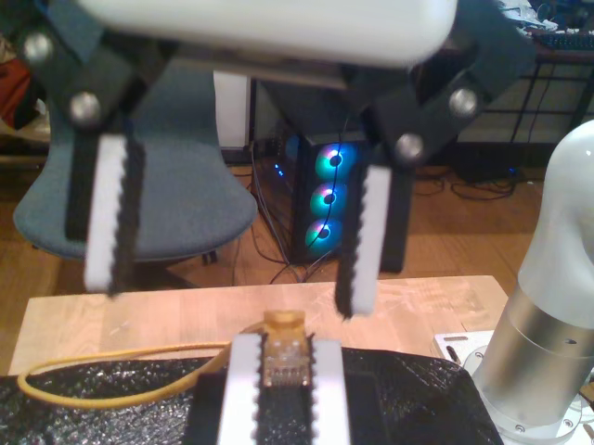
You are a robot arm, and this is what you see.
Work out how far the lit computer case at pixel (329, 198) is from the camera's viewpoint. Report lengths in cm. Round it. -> 172 cm
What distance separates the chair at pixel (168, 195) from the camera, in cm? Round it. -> 133 cm
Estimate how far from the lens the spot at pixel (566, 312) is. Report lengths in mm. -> 491 mm
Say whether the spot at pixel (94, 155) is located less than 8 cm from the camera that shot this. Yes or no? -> no
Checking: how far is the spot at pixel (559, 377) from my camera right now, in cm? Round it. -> 53 cm
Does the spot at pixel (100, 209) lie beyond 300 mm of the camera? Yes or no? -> no
